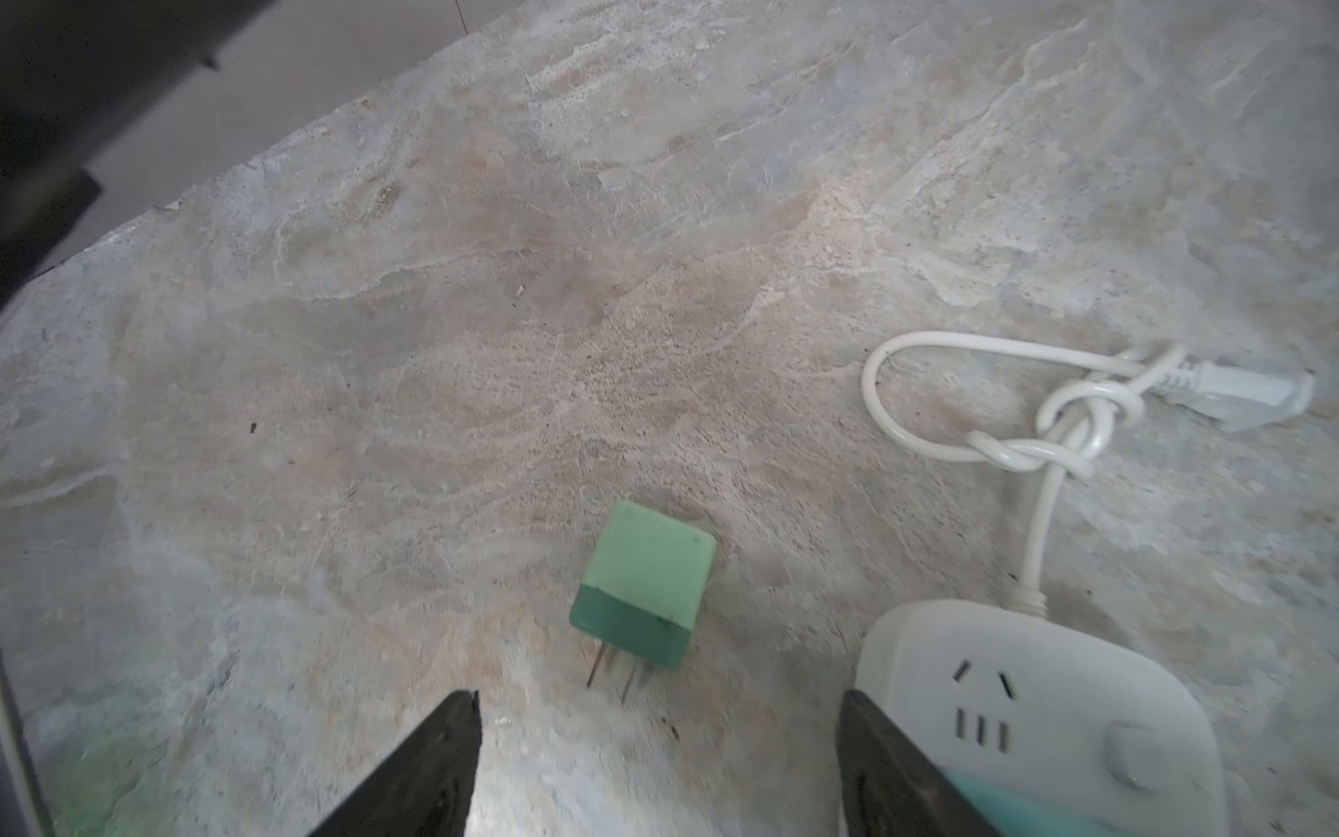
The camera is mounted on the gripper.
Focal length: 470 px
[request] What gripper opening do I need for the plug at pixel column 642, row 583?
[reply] Around 4.0 centimeters.
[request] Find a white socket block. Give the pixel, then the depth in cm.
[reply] column 1029, row 710, 14.7 centimeters
